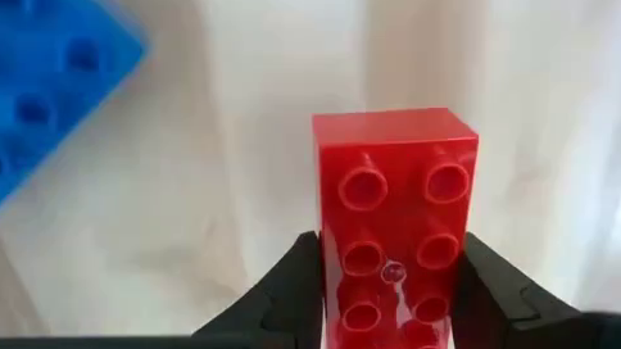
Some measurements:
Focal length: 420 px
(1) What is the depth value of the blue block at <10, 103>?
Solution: 99 millimeters
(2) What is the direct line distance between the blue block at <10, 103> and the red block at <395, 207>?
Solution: 90 millimeters
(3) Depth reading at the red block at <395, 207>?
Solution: 83 millimeters
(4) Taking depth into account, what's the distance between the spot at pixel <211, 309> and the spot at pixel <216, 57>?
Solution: 96 millimeters
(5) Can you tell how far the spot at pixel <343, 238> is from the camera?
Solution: 86 millimeters
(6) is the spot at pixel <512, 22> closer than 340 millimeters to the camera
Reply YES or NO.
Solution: YES
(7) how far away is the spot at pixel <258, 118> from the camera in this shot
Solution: 135 millimeters
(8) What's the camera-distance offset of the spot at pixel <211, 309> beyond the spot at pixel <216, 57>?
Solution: 39 millimeters
